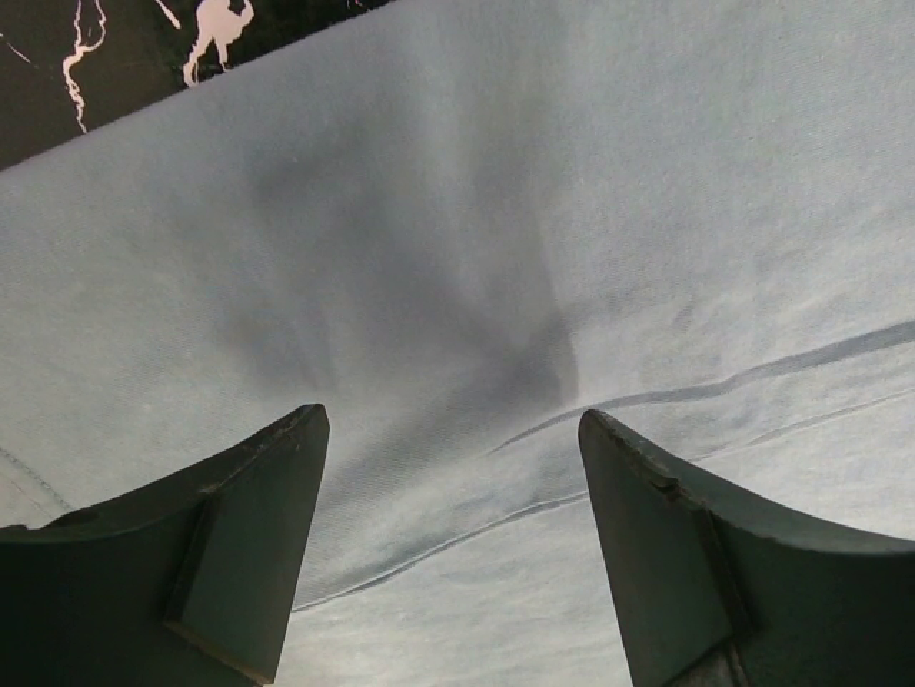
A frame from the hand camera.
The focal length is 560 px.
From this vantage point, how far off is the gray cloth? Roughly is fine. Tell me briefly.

About 142 mm.

